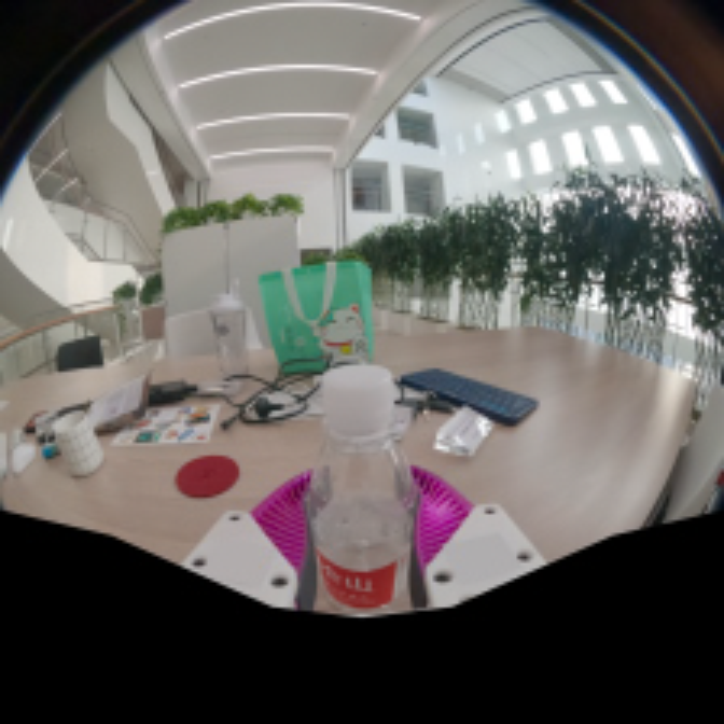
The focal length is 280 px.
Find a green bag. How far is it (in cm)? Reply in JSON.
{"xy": [318, 311], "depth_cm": 61.9}
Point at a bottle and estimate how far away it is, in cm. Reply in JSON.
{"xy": [363, 499], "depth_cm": 9.6}
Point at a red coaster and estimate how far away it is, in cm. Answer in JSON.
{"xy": [208, 476], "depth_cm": 28.4}
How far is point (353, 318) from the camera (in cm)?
62.9
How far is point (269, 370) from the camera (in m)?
0.703
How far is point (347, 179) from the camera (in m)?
5.596
